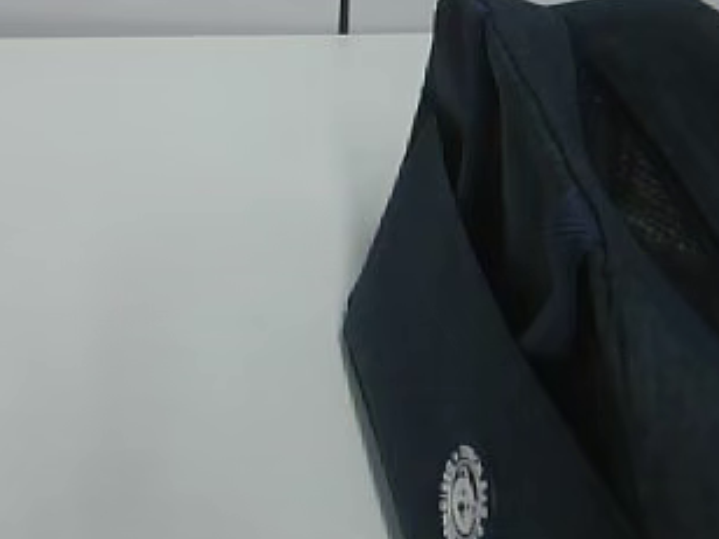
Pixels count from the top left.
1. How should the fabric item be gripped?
Pinch a fold of the cloth gently.
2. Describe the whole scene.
A dark navy fabric item with folds and an opening fills the right side of the view, with a round white emblem near the bottom. The rest is mostly a plain, pale white surface. A thin dark vertical strip shows at the top edge.
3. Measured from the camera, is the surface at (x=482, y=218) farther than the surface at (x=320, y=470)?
No.
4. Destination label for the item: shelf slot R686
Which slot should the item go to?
R686
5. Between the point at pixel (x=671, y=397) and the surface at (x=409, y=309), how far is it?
13.3cm.
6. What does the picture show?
A dark fabric item with a white printed emblem sits against a plain white surface.
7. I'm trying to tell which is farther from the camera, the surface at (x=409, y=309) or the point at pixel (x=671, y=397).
The surface at (x=409, y=309).
